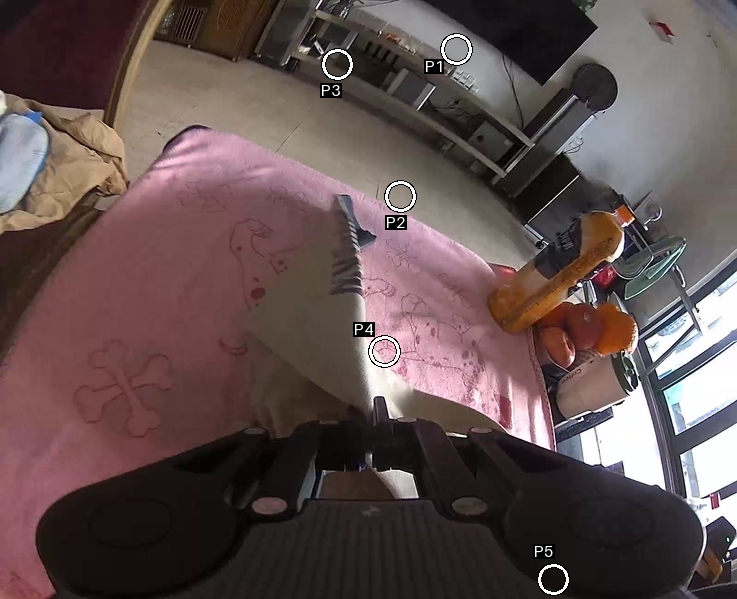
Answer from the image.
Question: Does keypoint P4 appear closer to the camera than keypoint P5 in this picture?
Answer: No.

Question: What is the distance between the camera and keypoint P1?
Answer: 65.4 inches.

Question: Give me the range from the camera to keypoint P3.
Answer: 68.3 inches.

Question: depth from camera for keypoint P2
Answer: 58.5 inches.

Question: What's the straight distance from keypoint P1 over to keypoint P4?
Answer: 90.0 inches.

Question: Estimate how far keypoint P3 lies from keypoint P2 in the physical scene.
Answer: 46.1 inches.

